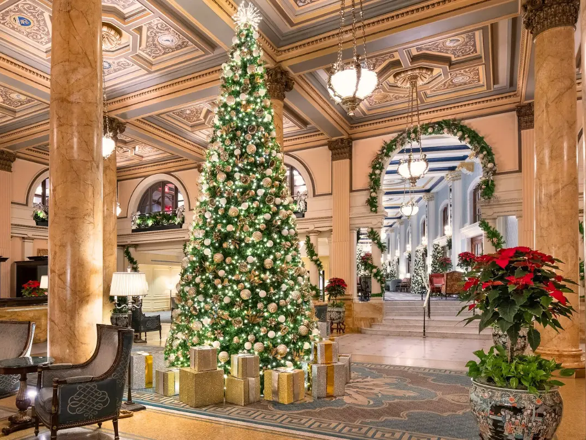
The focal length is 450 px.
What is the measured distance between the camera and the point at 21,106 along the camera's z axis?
11156 millimetres

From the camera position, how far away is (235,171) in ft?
18.2

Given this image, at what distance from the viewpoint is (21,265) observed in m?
13.5

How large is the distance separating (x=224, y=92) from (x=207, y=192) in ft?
4.26

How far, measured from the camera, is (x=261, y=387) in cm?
531

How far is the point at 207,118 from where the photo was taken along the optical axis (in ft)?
39.0

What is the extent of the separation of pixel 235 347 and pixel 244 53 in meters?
3.60

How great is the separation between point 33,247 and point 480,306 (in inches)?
588

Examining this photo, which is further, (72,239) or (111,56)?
(111,56)

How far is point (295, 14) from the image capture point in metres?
7.40

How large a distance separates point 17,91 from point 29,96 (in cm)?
38

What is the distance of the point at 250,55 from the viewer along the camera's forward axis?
5.67 meters

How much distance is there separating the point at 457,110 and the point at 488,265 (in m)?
8.79

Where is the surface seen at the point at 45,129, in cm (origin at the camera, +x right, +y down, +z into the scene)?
(-652, -238, 1209)

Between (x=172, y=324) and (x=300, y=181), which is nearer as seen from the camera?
(x=172, y=324)

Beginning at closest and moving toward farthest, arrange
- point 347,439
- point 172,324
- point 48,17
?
point 347,439
point 172,324
point 48,17

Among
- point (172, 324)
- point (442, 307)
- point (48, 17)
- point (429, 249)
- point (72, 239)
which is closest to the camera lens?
point (72, 239)

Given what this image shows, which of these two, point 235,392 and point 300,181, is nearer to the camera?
point 235,392

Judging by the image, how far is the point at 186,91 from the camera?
944 centimetres

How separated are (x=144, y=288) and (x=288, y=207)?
2067 mm

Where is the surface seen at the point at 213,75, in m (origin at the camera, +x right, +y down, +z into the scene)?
(-1.55, -2.84, 8.92)

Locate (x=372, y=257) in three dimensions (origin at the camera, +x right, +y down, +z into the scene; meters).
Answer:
(2.10, 0.98, 11.83)

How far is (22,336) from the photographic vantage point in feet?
15.8
